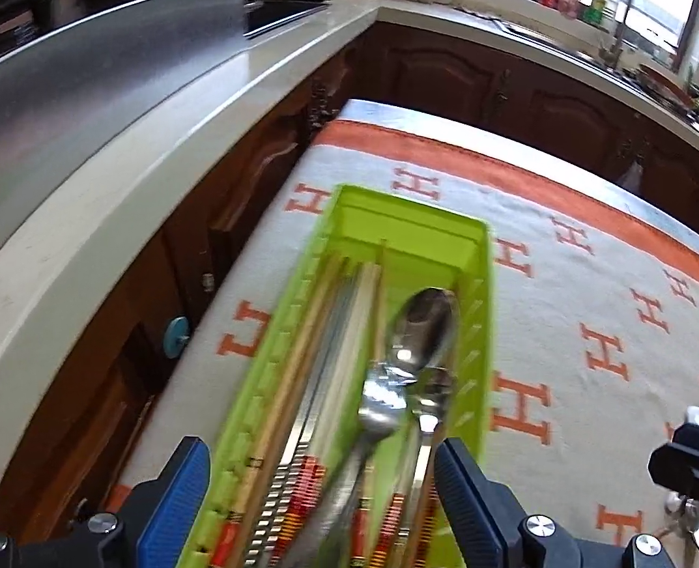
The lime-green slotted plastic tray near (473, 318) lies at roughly 245 mm from the camera.
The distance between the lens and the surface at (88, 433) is 213 mm.
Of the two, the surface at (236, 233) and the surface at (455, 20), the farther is the surface at (455, 20).
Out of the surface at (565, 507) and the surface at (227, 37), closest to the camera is the surface at (565, 507).
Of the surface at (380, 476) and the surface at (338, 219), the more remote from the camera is the surface at (338, 219).
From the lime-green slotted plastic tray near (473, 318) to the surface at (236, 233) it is 263 mm.
